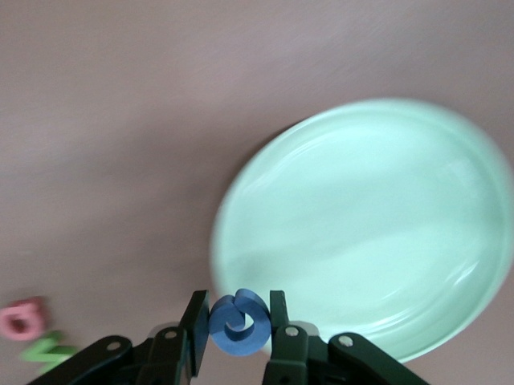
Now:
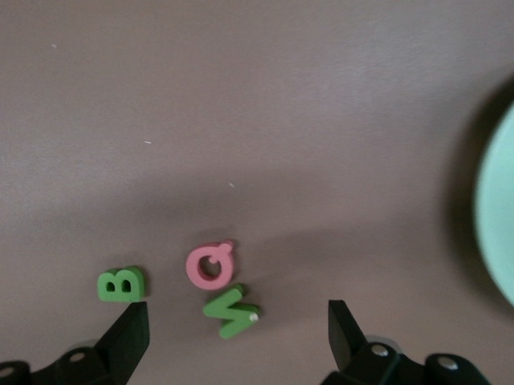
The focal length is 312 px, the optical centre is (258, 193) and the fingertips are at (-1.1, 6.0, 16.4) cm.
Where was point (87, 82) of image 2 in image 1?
out of view
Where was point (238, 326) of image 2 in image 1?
[53, 365]
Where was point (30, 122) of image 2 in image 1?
out of view
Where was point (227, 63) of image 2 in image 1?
out of view
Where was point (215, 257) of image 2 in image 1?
[23, 314]
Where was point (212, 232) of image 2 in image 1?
[19, 292]
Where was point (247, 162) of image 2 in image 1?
[35, 232]
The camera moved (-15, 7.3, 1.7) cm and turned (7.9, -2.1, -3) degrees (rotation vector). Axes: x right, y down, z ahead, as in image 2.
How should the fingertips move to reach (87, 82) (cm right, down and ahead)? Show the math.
Same point in image 1: out of view, so can't triangulate
Estimated depth ~ 20.8 cm
Right of the camera = (x - centre x) * depth / focal length = (87 - 258) * 20.8 / 312 = -11.4 cm
Down from the camera = (y - centre y) * depth / focal length = (82 - 193) * 20.8 / 312 = -7.4 cm
Offset = (right, down, depth) - fingertips = (-11.4, -7.4, 20.8) - (-1.1, 6.0, 16.4) = (-10.3, -13.4, 4.4) cm
Between the fingers? no
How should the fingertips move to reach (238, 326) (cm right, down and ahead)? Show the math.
Same point in image 1: (53, 365)
Lens distortion: small
Without the rotation = (53, 365) rotated by (-7.9, 2.1, 3) degrees = (42, 409)
Parallax in x = 42 - 238 = -196 px
Pixels from centre = 42 - 258 = -216 px
Depth = (focal length * move right - pixels from centre * move ahead) / parallax = (312 * (-15) - (-216) * 1.7) / (-196) = (-4680 - (-367.2)) / (-196) = -4312.8 / (-196) = 22.0 cm
Right of the camera = (x - centre x) * depth / focal length = (238 - 258) * 22.0 / 312 = -1.4 cm
Down from the camera = (y - centre y) * depth / focal length = (326 - 193) * 22.0 / 312 = 9.4 cm
Offset = (right, down, depth) - fingertips = (-1.4, 9.4, 22.0) - (-1.1, 6.0, 16.4) = (-0.3, 3.4, 5.6) cm
Between the fingers? no
